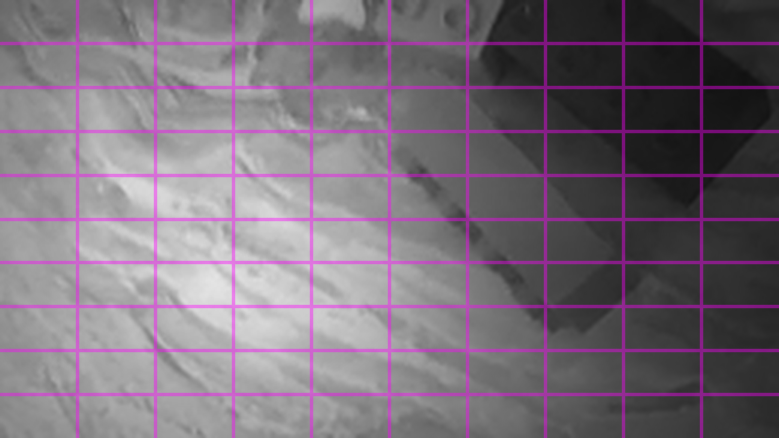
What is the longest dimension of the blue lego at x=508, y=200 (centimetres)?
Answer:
about 6.9cm
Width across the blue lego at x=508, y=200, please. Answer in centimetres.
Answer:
about 2.4cm
